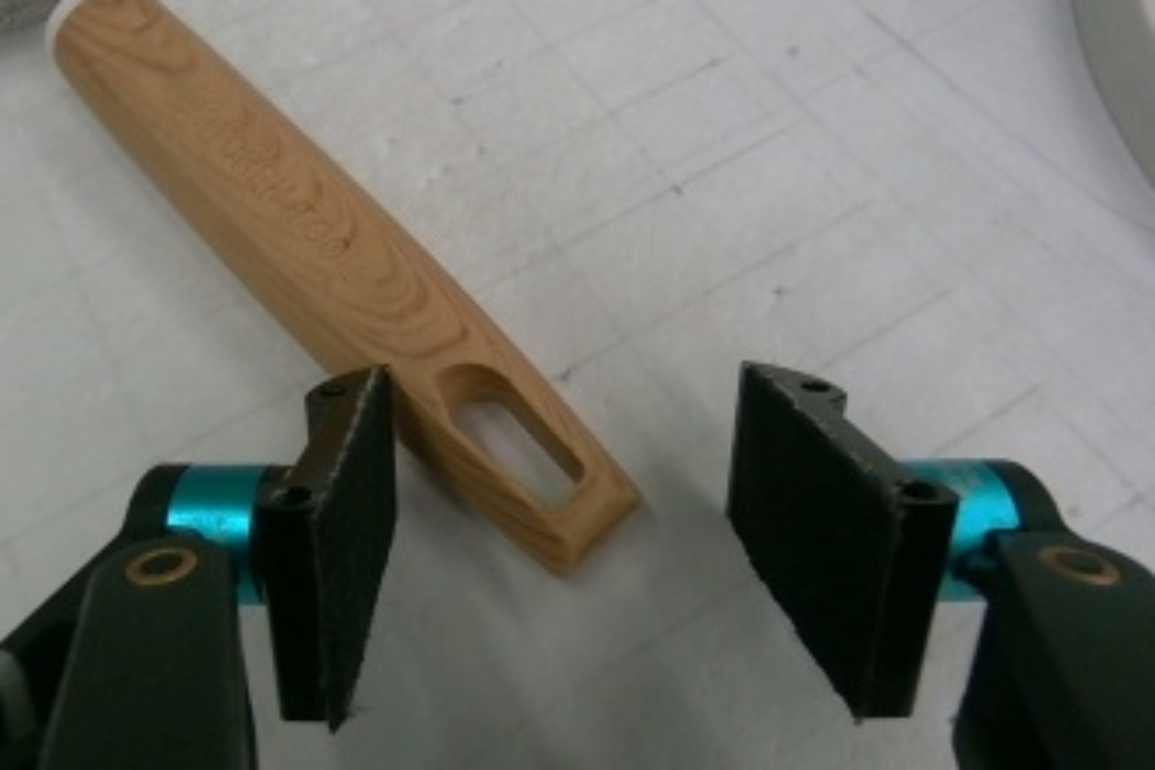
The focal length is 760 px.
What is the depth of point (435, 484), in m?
0.110
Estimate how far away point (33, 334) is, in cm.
12.3
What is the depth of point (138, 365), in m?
0.120
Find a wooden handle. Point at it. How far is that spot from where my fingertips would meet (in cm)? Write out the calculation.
Where the fingertips would meet: at (545, 439), depth ≈ 11.2 cm
Wooden handle: at (344, 278), depth ≈ 10.7 cm
Forward = object depth - fingertip depth = 10.7 - 11.2 = -0.5 cm
Right of the fingertips ≈ -2.9 cm
Down from the fingertips ≈ -2.3 cm
Total distance = sqrt(forward^2 + right^2 + down^2) = sqrt((-0.5)^2 + (-2.9)^2 + (-2.3)^2) = 3.7 cm
